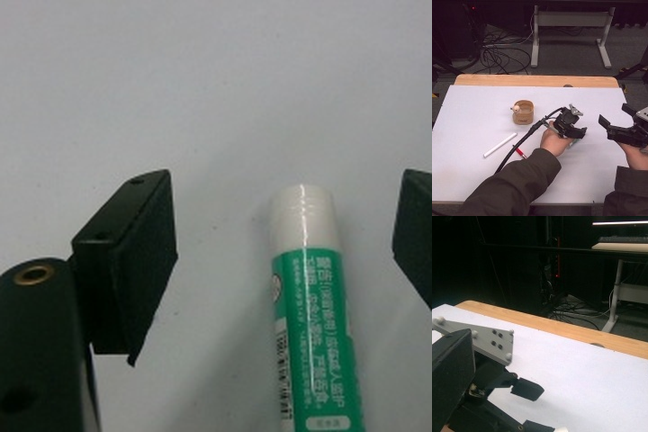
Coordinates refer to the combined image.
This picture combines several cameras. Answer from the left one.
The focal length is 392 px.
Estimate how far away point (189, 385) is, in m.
0.135
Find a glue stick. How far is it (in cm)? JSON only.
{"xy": [308, 324], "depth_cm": 12.3}
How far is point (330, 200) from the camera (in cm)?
15.0
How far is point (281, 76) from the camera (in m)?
0.208
